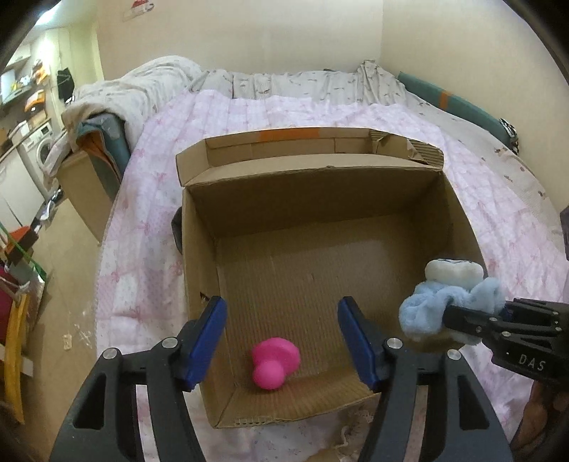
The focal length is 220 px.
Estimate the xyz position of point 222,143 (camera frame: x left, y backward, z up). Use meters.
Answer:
(0.092, -0.307, 0.153)

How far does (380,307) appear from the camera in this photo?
0.23 meters

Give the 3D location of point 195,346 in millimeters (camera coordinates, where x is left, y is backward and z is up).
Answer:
(35, -76, -42)

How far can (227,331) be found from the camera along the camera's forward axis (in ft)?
0.70

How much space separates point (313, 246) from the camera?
0.26 meters

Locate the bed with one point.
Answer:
[480, 199]

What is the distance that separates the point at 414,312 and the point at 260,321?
0.506 feet

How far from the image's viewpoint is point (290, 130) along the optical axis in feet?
1.05

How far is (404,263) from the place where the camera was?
25.9 cm

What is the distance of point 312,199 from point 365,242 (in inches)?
3.99

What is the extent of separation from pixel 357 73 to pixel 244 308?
167.0cm

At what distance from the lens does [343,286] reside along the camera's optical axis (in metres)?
0.24

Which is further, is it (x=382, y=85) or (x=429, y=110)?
(x=382, y=85)

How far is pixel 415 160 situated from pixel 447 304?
19.6 cm

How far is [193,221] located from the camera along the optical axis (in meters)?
0.17

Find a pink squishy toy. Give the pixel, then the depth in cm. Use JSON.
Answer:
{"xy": [274, 366], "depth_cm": 17.4}

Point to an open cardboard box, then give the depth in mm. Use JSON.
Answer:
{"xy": [199, 270], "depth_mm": 165}

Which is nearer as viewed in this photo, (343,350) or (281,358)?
(281,358)

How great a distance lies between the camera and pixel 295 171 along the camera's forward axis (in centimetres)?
17.5

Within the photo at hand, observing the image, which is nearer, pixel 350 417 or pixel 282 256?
pixel 350 417
